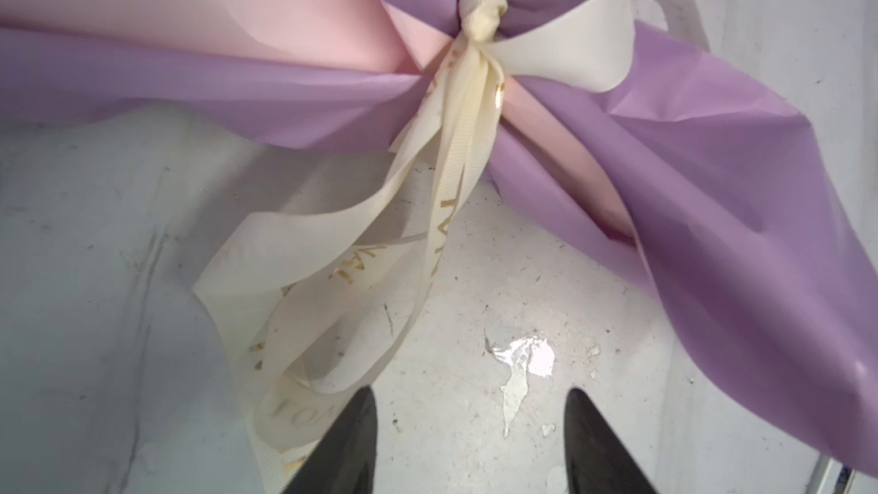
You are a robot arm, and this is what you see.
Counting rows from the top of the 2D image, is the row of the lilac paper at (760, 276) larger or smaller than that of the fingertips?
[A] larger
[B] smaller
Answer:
[B]
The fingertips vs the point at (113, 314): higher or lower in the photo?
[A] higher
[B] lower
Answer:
[B]
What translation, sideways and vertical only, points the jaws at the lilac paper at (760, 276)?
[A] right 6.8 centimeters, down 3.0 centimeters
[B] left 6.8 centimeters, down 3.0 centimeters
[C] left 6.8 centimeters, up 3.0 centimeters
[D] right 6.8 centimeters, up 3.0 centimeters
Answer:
[D]
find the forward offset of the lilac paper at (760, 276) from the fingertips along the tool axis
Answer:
1.2 centimeters
